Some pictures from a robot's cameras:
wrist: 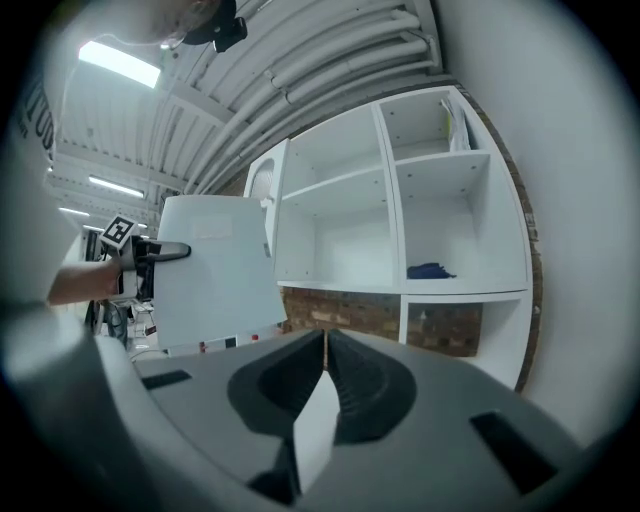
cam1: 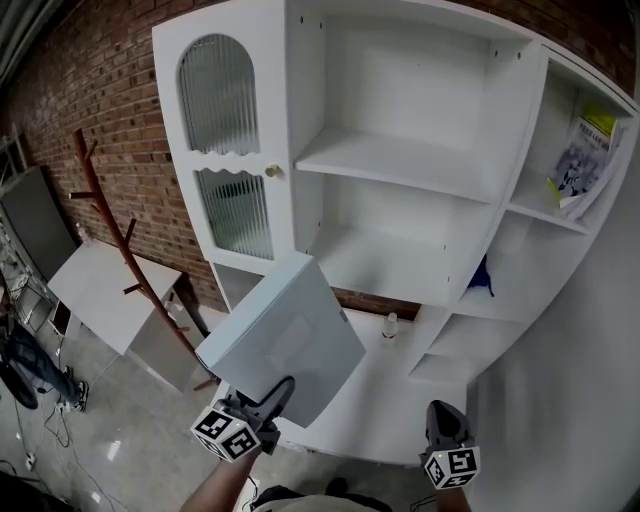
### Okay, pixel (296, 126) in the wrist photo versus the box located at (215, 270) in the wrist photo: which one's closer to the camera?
The box located at (215, 270) in the wrist photo

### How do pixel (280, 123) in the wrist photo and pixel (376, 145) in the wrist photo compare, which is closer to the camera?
Pixel (376, 145) in the wrist photo

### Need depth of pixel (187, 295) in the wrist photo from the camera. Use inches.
8.4 in

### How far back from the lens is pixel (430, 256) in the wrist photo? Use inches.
18.3 in

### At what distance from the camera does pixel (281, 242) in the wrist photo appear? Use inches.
21.8 in

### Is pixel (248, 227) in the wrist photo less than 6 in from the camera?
No

